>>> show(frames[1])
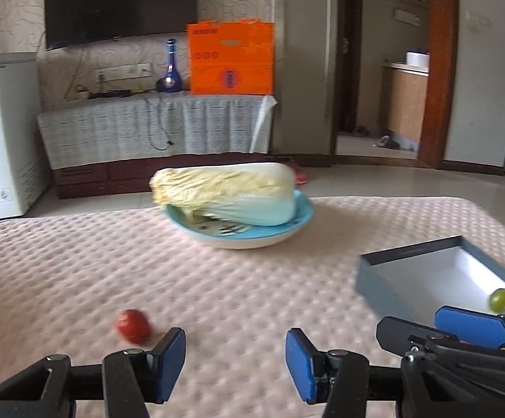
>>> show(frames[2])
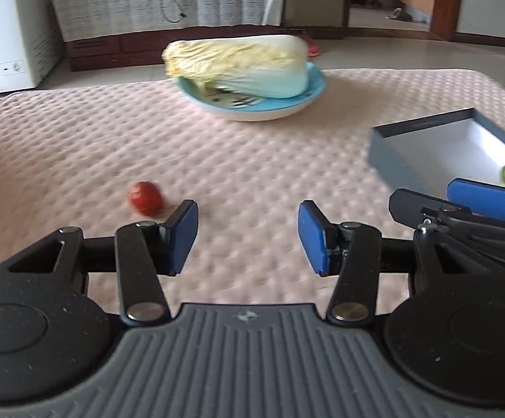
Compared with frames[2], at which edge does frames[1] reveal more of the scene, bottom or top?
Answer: top
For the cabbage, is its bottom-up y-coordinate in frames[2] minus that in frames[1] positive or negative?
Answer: positive
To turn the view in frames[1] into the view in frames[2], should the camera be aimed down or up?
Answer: down
